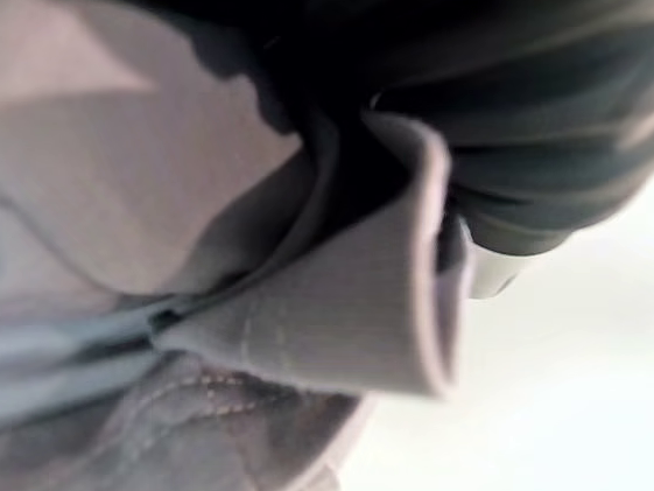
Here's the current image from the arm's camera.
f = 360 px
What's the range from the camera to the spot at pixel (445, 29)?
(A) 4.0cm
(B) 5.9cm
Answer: (B)
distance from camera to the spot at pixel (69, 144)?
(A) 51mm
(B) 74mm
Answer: (B)
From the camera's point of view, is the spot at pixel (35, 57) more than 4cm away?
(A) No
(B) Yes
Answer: (B)
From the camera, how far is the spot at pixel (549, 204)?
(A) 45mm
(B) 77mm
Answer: (B)
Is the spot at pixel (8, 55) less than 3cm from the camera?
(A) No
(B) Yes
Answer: (A)
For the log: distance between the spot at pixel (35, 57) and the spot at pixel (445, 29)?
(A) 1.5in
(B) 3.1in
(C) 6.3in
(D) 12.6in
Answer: (B)
